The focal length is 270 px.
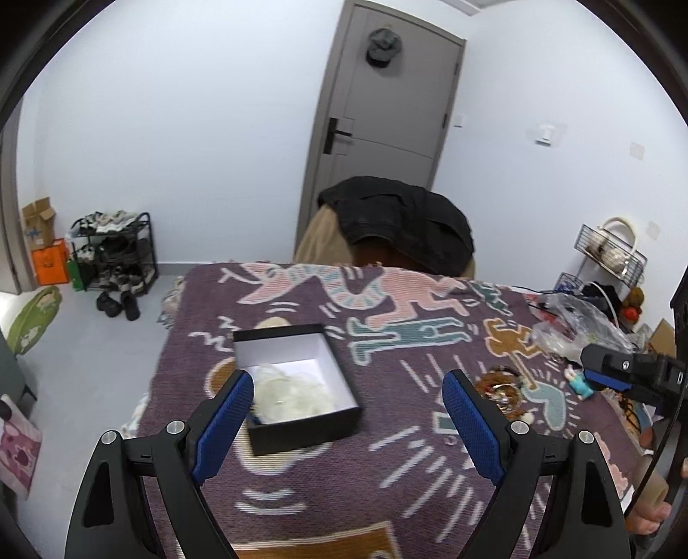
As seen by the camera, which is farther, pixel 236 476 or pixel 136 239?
pixel 136 239

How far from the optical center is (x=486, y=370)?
367mm

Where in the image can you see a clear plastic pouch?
[293, 394]

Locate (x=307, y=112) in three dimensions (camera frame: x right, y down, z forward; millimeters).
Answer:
(-227, -1102, 1265)

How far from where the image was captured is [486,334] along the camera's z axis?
0.45 meters

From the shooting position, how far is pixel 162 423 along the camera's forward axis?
0.631 feet

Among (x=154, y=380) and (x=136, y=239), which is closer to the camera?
(x=154, y=380)

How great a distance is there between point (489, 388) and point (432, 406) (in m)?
0.10

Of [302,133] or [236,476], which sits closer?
[236,476]

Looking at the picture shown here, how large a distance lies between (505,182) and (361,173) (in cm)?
89.4

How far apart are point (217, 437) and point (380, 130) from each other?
5.802 feet

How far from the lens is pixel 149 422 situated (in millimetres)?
185

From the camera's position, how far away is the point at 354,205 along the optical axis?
653 millimetres

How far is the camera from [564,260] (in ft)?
2.61

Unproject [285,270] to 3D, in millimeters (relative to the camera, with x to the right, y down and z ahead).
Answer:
(-108, -51, 462)

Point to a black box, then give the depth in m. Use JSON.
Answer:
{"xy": [301, 430], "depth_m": 0.202}

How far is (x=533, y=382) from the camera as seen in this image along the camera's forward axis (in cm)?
35.4

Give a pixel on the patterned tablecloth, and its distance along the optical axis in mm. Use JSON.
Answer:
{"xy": [344, 495], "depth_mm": 191}

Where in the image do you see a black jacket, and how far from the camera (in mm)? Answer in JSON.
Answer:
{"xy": [400, 224], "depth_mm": 706}

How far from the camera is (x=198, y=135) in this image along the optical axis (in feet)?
3.81

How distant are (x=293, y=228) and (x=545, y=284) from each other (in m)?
1.50
